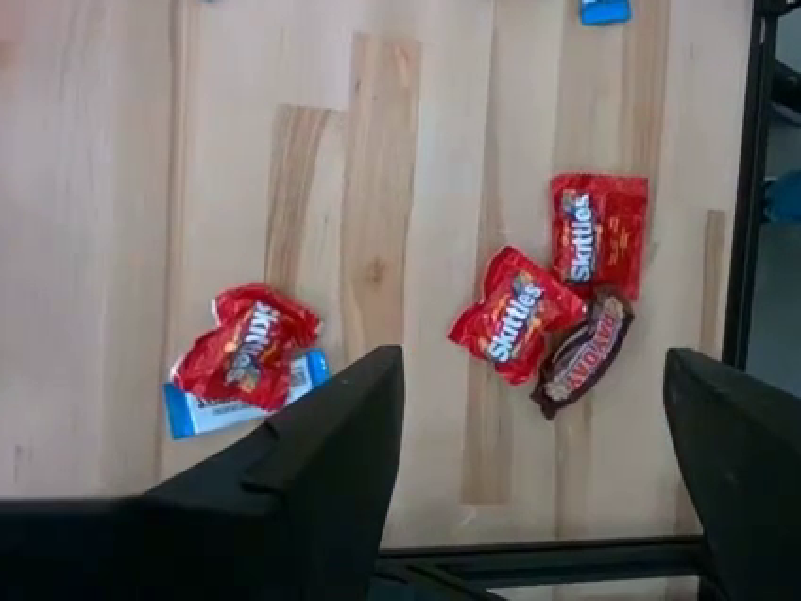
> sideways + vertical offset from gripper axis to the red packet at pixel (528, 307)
Right: 1.8 centimeters; down: 9.8 centimeters.
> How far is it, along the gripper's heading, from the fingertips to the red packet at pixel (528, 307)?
25.4 centimeters.
